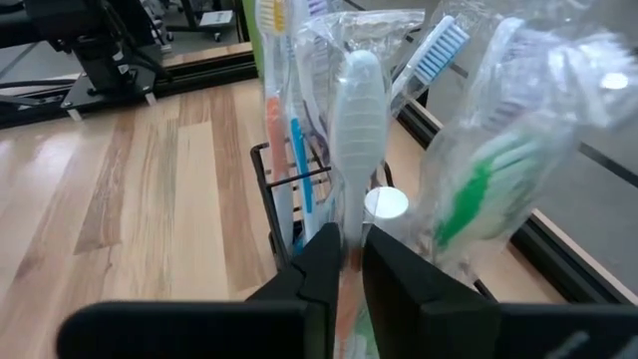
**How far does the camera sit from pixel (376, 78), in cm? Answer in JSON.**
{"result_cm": 8.6}

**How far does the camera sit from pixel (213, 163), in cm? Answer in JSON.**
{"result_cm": 36.8}

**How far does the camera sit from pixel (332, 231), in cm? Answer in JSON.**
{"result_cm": 9.5}

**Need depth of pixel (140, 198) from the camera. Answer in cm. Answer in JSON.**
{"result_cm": 33.3}

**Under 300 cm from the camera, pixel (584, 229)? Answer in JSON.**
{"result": true}

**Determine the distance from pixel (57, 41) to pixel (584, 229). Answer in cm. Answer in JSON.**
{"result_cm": 168.7}

